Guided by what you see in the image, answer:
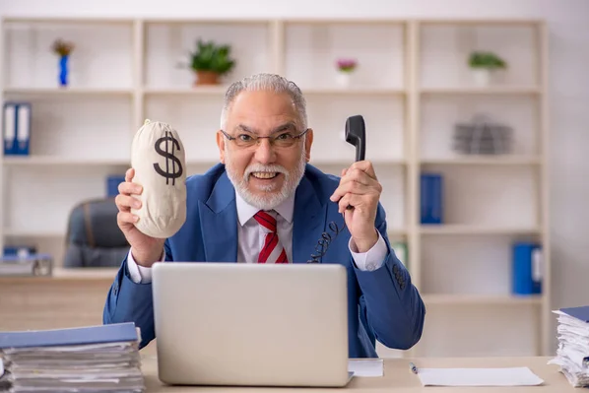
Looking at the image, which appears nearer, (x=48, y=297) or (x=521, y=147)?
(x=48, y=297)

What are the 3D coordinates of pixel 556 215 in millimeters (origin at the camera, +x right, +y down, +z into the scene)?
(1676, 119, 4902)

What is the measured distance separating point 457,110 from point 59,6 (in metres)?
2.58

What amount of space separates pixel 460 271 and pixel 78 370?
3874mm

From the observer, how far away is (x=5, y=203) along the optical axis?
15.6ft

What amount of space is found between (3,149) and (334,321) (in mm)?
3759

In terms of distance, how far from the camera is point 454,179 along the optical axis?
4.88 metres

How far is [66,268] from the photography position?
3.53 m

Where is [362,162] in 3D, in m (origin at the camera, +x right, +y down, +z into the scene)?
(0.15, -0.07, 1.63)

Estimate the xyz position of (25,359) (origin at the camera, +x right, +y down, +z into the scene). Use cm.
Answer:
(-46, 28, 131)

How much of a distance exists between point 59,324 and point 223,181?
1335 mm

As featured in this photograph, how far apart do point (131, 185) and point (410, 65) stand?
3.50m

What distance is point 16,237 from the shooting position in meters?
4.79

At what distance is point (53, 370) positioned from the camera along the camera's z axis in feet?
4.29

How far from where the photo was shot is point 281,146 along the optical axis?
6.39 ft

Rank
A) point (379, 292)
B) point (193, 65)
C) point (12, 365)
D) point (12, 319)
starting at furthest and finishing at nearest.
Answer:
1. point (193, 65)
2. point (12, 319)
3. point (379, 292)
4. point (12, 365)

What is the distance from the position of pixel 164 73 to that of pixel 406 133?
1564 millimetres

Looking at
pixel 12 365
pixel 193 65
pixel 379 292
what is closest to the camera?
pixel 12 365

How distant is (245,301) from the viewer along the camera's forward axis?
1.34 metres

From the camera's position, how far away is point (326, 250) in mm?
1975

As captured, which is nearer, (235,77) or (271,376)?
(271,376)

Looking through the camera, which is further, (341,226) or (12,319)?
(12,319)

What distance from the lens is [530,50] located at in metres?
4.90
